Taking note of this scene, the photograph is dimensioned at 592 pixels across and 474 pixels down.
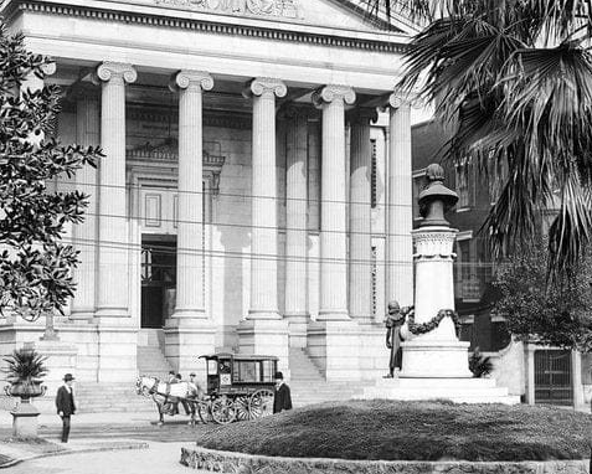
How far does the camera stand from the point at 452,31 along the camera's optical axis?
14.4 metres

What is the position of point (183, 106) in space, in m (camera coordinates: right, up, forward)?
(-4.76, 5.52, 51.79)

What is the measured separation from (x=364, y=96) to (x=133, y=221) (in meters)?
12.3

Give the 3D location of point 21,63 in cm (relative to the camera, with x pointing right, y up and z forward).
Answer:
(-373, 235, 1654)

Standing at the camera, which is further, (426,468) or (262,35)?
(262,35)

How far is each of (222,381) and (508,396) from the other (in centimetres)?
2019

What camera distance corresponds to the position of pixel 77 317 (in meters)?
51.1

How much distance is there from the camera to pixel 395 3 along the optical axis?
14915 millimetres

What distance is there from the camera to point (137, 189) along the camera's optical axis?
190 ft

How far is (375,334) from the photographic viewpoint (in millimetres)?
55252

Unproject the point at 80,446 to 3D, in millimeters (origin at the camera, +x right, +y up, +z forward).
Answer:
(-4586, -4434, 26314)

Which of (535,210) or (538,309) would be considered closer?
(535,210)

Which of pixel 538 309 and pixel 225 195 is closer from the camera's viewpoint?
pixel 538 309

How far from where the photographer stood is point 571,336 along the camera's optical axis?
47.5 m

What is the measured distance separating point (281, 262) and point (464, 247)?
13.3 metres

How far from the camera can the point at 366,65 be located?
55995mm

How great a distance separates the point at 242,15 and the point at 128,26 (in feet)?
16.8

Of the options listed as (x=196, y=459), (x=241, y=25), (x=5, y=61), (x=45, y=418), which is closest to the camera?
(x=5, y=61)

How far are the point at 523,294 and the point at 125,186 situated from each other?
61.0 ft

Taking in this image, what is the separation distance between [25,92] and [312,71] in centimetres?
3936

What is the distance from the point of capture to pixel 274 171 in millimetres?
54767

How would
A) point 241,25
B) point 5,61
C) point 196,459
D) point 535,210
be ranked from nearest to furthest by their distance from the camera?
point 535,210 → point 5,61 → point 196,459 → point 241,25

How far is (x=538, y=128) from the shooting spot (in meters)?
13.0
